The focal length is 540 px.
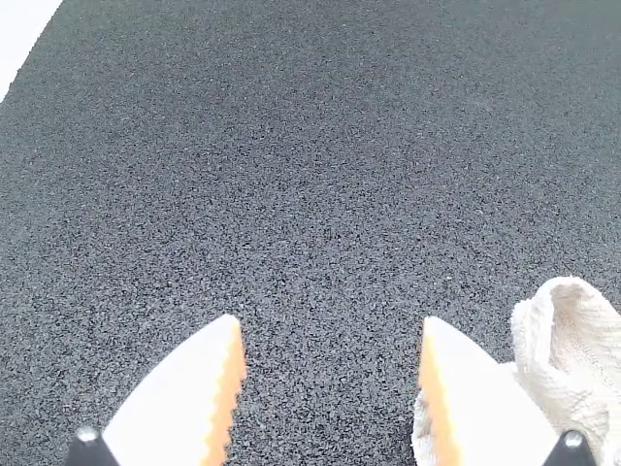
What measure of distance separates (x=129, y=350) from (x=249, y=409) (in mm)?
67

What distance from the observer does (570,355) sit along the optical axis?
0.18 meters

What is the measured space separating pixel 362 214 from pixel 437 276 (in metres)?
0.06

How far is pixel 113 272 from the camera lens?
0.870 ft

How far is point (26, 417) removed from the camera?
0.21 metres

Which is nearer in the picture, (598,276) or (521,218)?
(598,276)

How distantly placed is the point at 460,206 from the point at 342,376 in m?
0.13

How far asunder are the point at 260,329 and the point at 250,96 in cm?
18.6

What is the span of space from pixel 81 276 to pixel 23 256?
0.152 ft

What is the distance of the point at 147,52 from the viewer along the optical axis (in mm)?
399

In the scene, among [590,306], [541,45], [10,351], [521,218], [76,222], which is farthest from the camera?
[541,45]

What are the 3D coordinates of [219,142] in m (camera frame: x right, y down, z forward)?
(-0.077, -0.065, 0.334)

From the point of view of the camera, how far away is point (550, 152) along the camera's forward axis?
0.36 m

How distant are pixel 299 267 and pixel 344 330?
0.04m

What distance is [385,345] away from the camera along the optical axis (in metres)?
0.26

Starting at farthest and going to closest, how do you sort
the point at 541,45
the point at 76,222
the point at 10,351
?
1. the point at 541,45
2. the point at 76,222
3. the point at 10,351

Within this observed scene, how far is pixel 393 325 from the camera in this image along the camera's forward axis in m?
0.26

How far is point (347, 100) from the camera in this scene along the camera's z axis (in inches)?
14.69

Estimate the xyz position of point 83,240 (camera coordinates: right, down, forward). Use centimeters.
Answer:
(-14.6, -0.1, 27.6)

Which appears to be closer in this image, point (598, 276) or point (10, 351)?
point (10, 351)

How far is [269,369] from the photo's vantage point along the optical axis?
242mm

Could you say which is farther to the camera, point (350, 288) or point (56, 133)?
point (56, 133)

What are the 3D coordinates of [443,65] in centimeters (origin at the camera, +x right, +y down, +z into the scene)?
(8.8, -14.8, 41.8)
